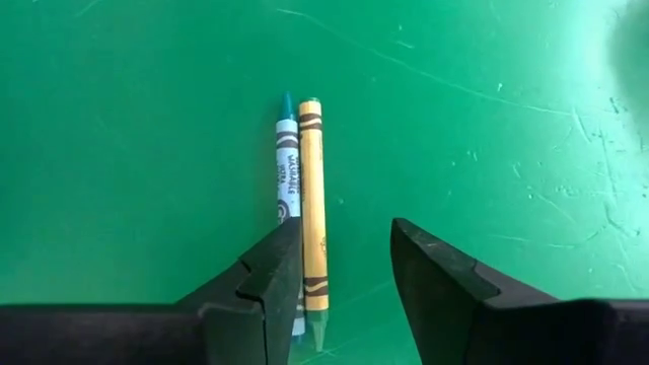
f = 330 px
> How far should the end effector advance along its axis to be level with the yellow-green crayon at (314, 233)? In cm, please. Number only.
0.8
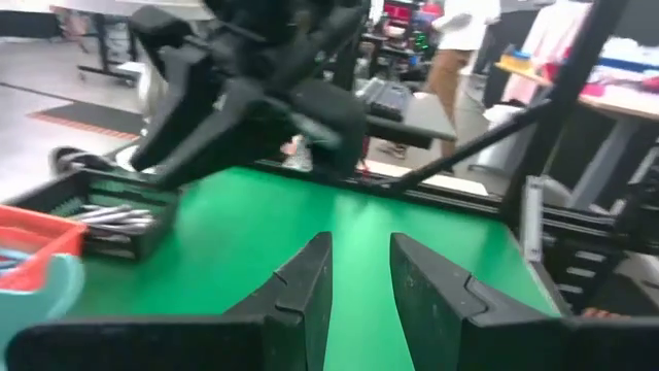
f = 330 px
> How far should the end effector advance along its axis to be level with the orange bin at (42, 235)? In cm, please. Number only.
22.2
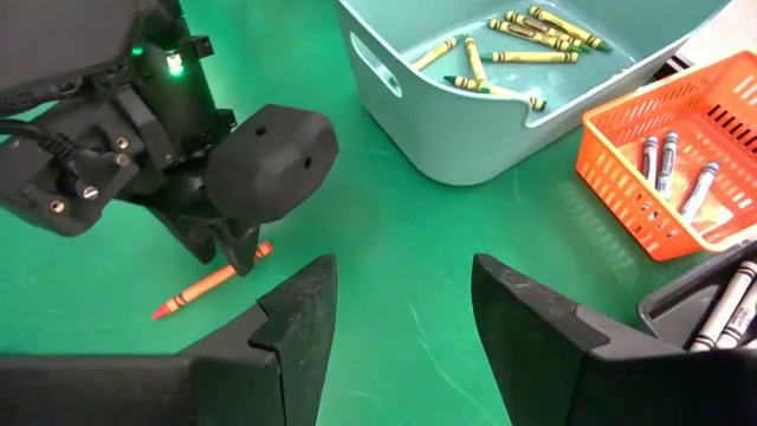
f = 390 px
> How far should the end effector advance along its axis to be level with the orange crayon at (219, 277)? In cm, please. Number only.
14.1
